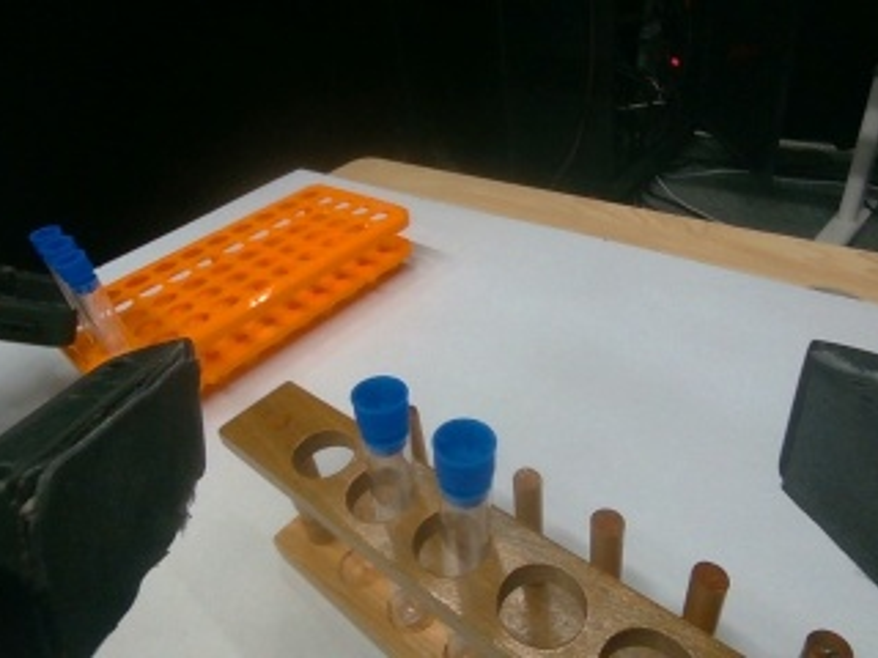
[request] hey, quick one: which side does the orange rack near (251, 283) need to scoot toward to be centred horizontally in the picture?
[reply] right
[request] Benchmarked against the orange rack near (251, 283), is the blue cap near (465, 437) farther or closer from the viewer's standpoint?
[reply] closer
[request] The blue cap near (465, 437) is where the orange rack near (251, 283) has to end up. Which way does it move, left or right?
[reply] right
